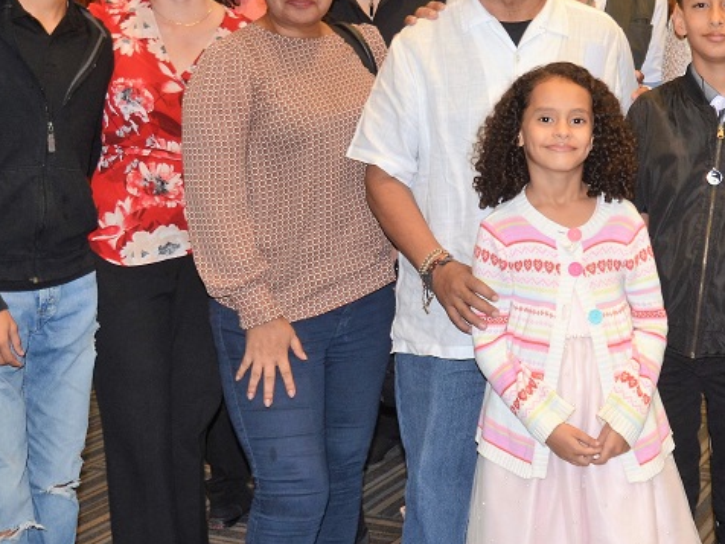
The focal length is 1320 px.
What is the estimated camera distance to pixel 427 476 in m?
2.63

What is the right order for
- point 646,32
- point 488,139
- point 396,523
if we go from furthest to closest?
point 396,523 → point 646,32 → point 488,139

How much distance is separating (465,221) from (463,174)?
93 mm

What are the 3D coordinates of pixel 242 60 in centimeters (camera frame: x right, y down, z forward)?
(-23, -40, 251)

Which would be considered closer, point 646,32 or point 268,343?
point 268,343

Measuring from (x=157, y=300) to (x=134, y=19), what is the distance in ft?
1.97

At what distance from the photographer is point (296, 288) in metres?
2.58

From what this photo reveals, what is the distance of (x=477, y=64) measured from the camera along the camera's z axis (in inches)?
99.8

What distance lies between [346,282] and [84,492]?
6.83ft

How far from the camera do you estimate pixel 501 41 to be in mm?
2531

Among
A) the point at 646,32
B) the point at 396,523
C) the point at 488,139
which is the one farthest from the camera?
the point at 396,523

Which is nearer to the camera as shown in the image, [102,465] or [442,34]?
[442,34]

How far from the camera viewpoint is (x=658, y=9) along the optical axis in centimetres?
320

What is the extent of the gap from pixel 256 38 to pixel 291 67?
0.29 ft

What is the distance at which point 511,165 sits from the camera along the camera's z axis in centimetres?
244

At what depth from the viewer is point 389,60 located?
256cm

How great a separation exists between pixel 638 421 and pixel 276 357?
686 mm

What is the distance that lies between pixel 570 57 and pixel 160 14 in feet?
2.93

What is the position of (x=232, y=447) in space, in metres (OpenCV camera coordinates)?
(-0.41, 0.55, 4.13)

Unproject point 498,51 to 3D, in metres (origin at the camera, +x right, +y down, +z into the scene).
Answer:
(0.26, -0.43, 2.53)

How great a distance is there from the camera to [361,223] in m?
2.66

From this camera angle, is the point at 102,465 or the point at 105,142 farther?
the point at 102,465

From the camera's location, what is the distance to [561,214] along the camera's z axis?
96.6 inches
